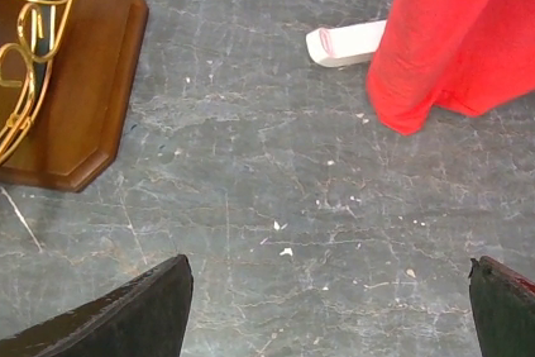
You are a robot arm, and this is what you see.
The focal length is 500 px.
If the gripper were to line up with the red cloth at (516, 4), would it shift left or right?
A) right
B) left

A

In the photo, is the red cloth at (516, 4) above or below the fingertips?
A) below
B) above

B

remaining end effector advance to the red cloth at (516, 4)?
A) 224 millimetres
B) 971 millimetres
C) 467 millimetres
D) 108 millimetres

A

